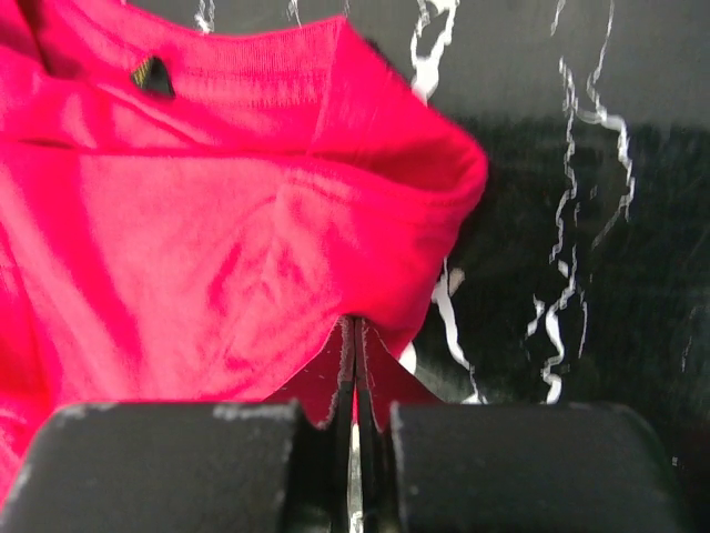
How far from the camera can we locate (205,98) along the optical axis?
162mm

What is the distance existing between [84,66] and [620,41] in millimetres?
197

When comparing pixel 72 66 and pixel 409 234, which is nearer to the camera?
pixel 409 234

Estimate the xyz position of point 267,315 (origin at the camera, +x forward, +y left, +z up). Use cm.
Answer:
(15.8, 3.3, -1.6)

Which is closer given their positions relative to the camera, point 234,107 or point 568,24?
point 568,24

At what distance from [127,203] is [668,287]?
0.20 meters

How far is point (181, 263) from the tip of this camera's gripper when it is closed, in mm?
78

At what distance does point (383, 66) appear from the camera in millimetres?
134

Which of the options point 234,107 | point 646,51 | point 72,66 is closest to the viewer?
point 646,51

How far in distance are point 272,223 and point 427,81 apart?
7.0 cm

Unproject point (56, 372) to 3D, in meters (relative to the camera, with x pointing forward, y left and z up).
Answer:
(0.215, 0.152, -0.051)

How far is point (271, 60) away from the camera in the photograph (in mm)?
148

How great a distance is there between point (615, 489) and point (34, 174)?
232 mm

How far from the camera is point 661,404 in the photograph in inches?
4.82

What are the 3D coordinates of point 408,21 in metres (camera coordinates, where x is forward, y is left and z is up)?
(0.130, -0.015, 0.075)

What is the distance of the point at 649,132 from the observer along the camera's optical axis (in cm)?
11.2

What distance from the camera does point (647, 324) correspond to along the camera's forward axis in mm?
120

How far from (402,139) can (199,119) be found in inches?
3.18

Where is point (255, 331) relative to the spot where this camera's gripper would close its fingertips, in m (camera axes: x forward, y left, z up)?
(0.013, 0.037, -0.003)

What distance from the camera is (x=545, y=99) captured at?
0.394ft

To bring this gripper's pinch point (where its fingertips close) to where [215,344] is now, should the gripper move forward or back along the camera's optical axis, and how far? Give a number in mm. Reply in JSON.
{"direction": "forward", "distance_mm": 26}

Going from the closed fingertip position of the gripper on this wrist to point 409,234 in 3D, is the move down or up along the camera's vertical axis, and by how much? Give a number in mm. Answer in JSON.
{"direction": "up", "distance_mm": 30}

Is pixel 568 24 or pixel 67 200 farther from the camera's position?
pixel 67 200

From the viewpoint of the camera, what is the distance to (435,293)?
0.14 metres

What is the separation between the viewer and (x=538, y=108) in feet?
0.40

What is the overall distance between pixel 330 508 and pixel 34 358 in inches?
8.69

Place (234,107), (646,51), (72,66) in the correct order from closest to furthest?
(646,51), (234,107), (72,66)
